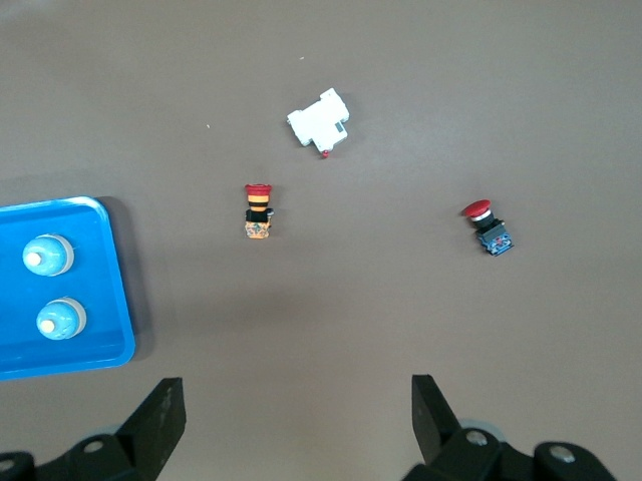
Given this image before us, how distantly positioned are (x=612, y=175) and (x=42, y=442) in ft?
3.271

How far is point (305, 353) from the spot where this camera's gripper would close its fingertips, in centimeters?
46.3

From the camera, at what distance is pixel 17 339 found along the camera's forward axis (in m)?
0.620

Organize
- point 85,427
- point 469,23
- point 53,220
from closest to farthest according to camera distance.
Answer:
1. point 469,23
2. point 53,220
3. point 85,427

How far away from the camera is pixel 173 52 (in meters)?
0.551

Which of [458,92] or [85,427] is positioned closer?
[458,92]

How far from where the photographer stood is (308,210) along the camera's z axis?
1.900 feet

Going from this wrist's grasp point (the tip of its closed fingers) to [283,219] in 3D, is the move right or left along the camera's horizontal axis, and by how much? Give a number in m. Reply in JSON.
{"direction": "left", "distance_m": 0.049}

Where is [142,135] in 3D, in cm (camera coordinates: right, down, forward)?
(-26.6, -15.7, 56.9)

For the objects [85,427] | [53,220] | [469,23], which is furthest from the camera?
[85,427]

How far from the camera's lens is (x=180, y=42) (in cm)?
54.9

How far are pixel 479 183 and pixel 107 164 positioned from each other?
55.2 cm

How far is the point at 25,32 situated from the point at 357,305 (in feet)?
2.045

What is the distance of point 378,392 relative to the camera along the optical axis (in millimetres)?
618

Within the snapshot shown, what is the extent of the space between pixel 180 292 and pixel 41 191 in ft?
0.845

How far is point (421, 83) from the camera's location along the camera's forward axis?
0.549 m

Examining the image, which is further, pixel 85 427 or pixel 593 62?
pixel 85 427

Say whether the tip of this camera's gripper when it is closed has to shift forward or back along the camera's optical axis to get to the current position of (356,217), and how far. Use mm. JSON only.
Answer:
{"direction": "forward", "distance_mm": 415}

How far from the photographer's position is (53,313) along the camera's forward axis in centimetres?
57.1

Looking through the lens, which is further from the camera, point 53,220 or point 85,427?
point 85,427

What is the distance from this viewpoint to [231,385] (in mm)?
623

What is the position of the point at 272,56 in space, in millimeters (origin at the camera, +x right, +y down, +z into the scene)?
(-72, -264, 548)

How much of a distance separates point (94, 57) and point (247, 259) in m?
0.364

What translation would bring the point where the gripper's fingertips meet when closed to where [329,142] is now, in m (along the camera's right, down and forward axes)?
(0.019, -0.196, 0.367)

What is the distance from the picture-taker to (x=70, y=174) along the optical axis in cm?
57.9

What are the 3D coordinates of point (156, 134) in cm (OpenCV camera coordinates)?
(-24.5, -15.8, 56.8)

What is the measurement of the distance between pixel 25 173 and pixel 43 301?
0.654 feet
